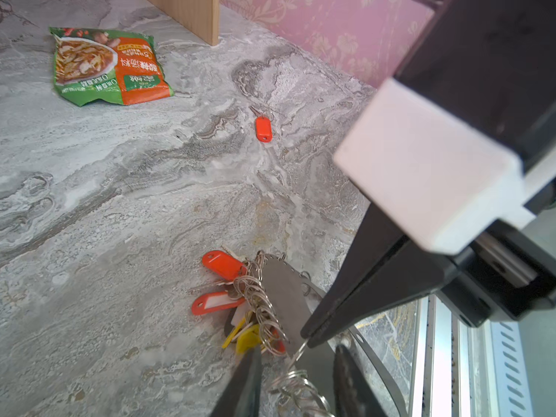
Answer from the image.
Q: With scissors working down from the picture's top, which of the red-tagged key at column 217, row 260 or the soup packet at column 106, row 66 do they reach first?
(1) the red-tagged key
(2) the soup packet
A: 2
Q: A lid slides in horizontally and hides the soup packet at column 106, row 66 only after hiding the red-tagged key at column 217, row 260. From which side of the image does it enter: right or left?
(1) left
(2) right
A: 2
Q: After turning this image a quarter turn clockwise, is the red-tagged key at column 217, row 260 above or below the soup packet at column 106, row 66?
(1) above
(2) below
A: 2
